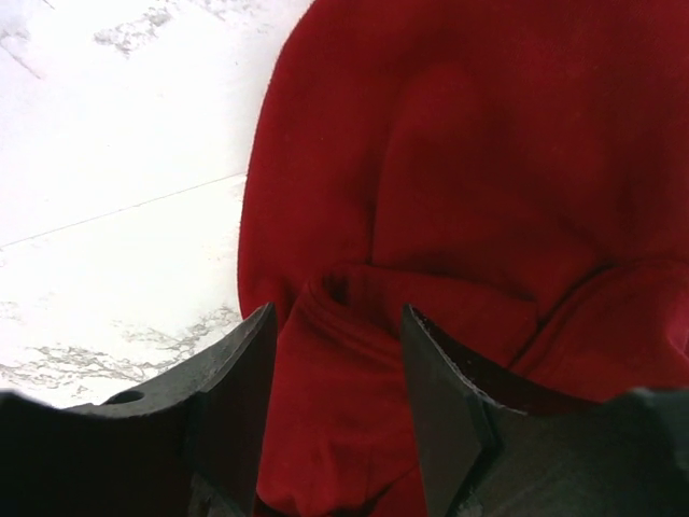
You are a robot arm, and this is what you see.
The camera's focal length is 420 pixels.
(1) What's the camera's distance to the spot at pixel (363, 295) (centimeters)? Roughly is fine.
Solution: 16
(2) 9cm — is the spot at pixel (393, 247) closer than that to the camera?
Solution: No.
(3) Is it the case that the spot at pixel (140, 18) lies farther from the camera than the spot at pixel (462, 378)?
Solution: Yes.
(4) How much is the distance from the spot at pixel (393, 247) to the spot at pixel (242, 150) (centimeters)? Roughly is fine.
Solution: 7
